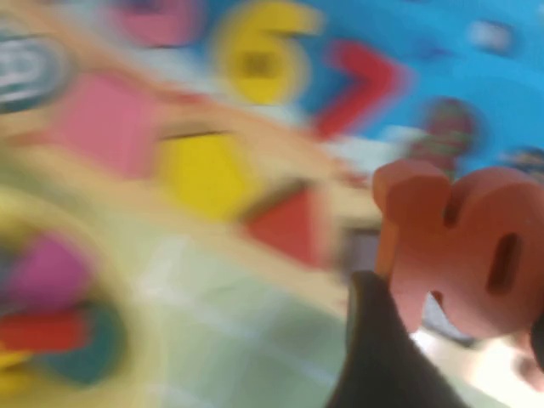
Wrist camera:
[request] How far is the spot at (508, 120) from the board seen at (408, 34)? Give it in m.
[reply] 0.05 m
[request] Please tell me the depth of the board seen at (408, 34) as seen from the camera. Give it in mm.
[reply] 194 mm
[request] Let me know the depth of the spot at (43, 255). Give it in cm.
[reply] 20 cm
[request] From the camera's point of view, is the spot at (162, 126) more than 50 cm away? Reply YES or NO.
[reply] NO
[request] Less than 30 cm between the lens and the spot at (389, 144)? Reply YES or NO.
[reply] YES
